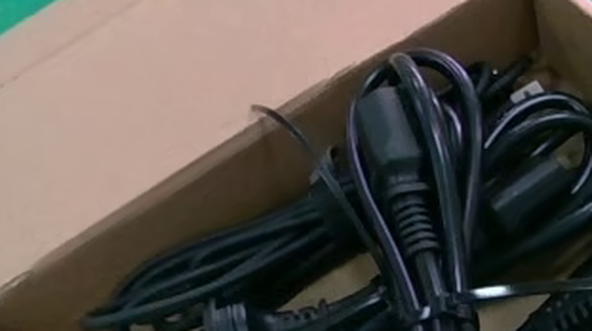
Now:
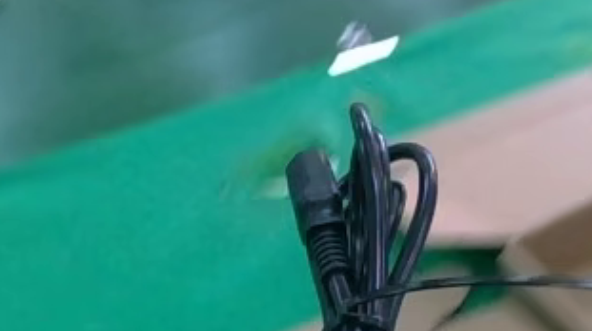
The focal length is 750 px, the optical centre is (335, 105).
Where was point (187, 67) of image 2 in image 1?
out of view
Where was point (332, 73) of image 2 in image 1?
out of view
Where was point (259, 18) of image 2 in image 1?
out of view
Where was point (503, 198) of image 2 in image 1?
out of view
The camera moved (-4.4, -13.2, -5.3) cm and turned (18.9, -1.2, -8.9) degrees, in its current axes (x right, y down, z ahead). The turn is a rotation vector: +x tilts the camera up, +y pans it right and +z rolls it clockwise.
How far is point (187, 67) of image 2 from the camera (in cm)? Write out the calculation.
Match in image 1: out of view, so can't triangulate
Depth by eye ≈ 272.4 cm
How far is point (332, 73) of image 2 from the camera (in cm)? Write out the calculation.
Match in image 1: out of view, so can't triangulate
Depth by eye ≈ 84.1 cm
